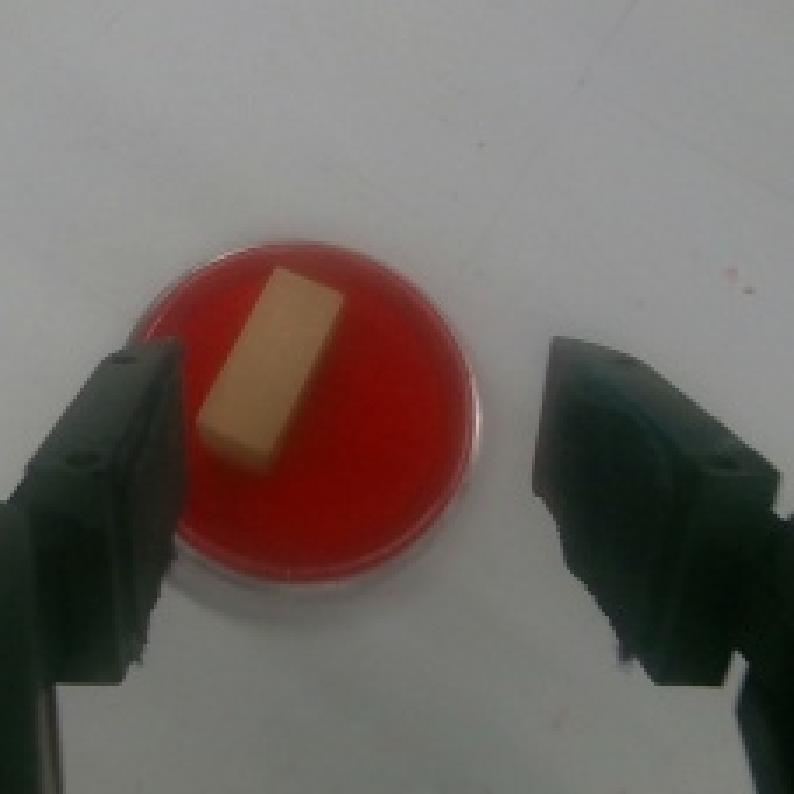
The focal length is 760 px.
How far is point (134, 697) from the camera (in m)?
0.155
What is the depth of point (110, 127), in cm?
19.9
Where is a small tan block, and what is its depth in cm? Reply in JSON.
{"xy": [267, 369], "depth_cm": 14.0}
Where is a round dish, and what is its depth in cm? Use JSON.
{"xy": [386, 463], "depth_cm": 16.1}
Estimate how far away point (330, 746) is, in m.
0.155
